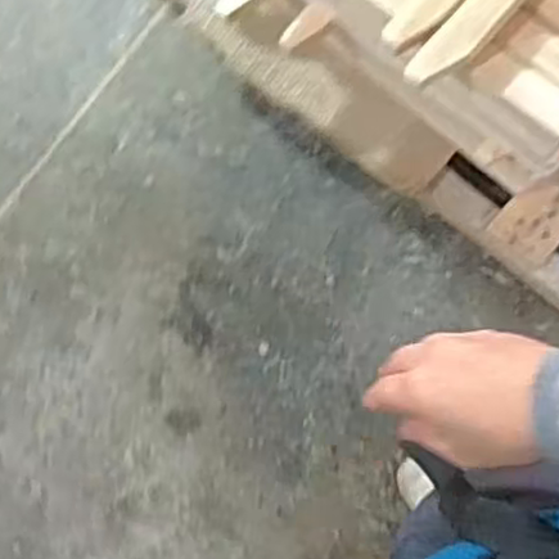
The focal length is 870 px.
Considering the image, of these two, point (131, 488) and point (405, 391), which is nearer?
point (405, 391)

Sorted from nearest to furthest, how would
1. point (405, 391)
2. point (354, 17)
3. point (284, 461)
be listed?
point (405, 391) < point (354, 17) < point (284, 461)

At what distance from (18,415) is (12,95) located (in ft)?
1.706

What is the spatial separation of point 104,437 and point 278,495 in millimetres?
280

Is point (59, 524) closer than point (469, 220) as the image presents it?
No

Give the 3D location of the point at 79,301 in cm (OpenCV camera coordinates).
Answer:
(-31.8, 3.5, 137.5)

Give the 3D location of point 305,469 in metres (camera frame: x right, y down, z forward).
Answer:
(0.038, 0.282, 1.288)

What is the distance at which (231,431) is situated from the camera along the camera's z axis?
51.41 inches

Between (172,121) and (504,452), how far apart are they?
3.498ft

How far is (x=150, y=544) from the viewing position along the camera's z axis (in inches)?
51.44

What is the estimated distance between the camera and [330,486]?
1.282 m

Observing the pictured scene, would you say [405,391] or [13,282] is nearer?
[405,391]

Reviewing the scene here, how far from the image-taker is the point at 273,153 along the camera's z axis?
1.346m

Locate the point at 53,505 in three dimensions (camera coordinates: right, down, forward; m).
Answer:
(-0.355, 0.355, 1.354)

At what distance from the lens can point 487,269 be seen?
1.279 m

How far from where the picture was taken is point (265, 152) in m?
1.347

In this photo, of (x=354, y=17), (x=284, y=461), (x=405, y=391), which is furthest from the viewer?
(x=284, y=461)

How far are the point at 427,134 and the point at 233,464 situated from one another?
0.556m

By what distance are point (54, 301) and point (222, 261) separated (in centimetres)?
28.2

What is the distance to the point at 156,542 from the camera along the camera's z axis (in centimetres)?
130.5

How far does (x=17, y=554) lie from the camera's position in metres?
1.345

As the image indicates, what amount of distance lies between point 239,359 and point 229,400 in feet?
0.209

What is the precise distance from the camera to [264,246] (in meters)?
1.331
